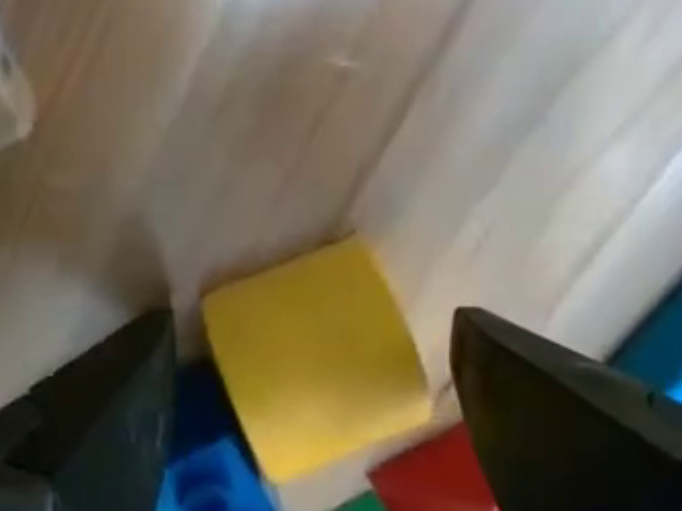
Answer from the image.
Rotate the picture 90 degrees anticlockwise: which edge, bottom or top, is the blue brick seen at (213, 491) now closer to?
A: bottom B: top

A

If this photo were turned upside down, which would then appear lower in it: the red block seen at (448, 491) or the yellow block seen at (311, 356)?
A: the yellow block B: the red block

A

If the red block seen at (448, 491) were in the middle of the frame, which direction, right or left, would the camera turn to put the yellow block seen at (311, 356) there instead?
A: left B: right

A

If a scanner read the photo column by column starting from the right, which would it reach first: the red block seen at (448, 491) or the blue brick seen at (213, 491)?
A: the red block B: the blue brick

A

